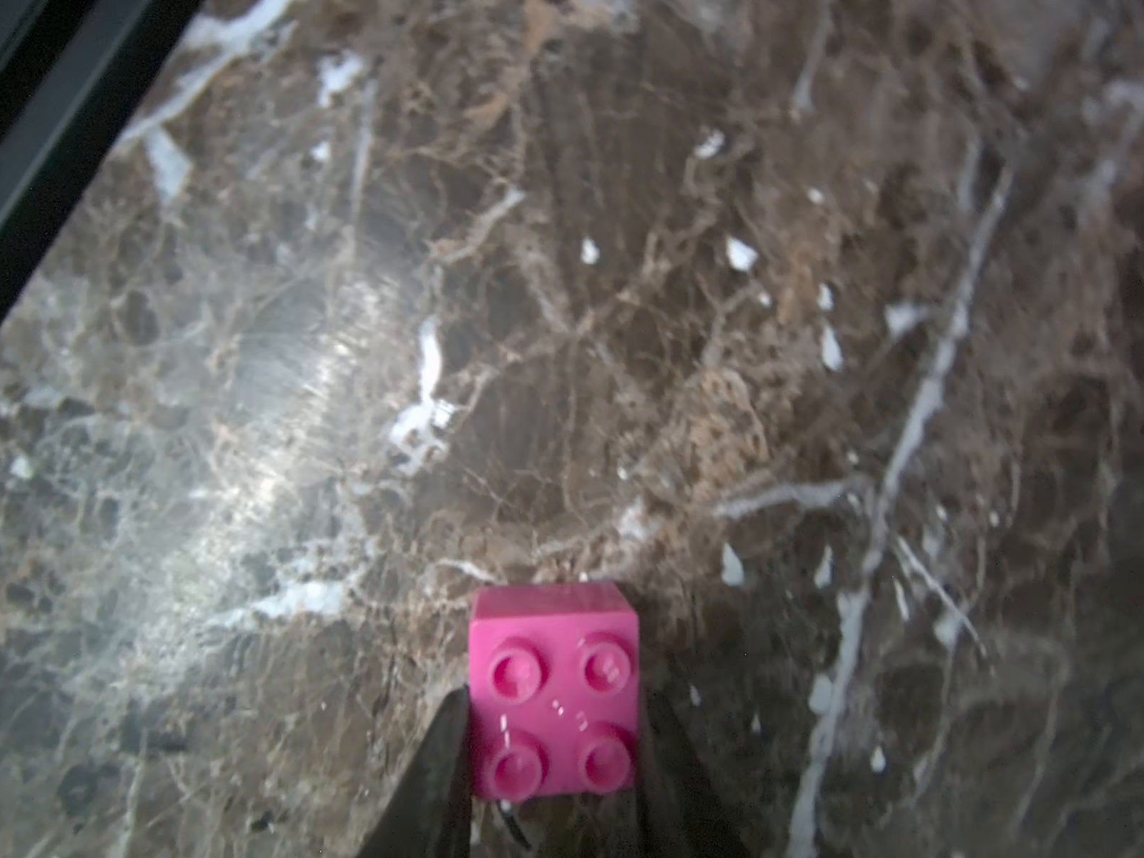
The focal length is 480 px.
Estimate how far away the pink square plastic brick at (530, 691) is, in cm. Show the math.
Real size ≈ 3.0 cm
Edge pixels: (470, 693), (638, 690)
Apparent size = √((638 - 470)² + (693 - 690)²) = 168 px
Depth = focal length × real size / apparent size = 480 × 3.0 / 168 = 8.6 cm
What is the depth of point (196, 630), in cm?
10.4
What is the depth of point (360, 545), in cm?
10.7
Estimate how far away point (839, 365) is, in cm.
11.7
